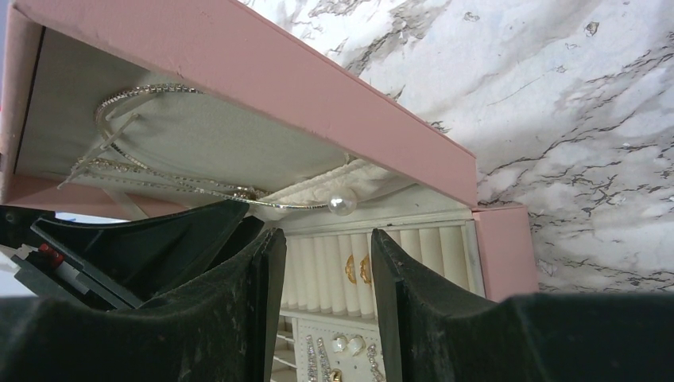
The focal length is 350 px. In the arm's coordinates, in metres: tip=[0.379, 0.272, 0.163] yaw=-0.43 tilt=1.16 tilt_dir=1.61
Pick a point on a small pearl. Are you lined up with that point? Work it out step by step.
Small pearl: pixel (342, 202)
Going straight down, the gripper lands at: (413, 232)
Gap right in the image ≈ -0.016 m
Gap up in the image ≈ 0.017 m
Image right, in the arm's axes = (cos(yaw), sin(yaw)) = (cos(-0.43), sin(-0.43)) = (0.909, -0.417)
Image up, in the arm's axes = (-sin(yaw), cos(yaw)) = (0.417, 0.909)
Move = gap right × image right + gap up × image up = -0.016 × (0.909, -0.417) + 0.017 × (0.417, 0.909) = (-0.007, 0.022) m
Target = tip + move = (0.379, 0.272) + (-0.007, 0.022) = (0.372, 0.294) m
Distance to move = √((-0.007)² + 0.022²) = 0.023 m
Lined up (within 0.02 m)? 0.023 ≥ 0.02, so no
